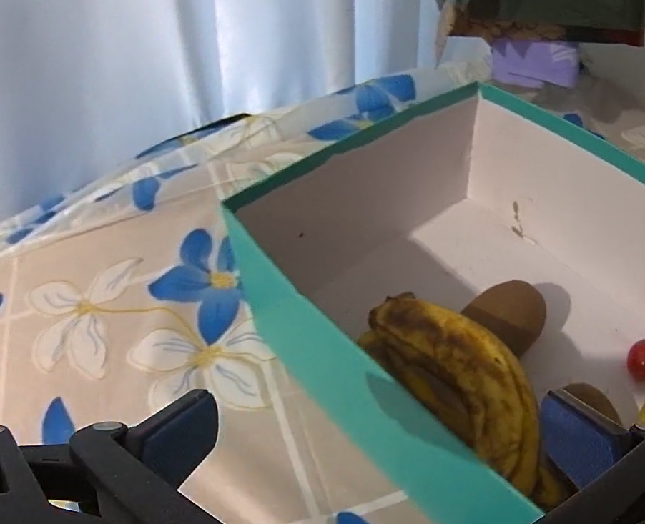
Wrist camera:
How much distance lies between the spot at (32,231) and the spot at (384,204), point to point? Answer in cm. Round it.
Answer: Roughly 33 cm.
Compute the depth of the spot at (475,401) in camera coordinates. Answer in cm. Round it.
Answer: About 24 cm from the camera.
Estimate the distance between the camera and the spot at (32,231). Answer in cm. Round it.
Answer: The camera is 46 cm from the spot at (32,231).
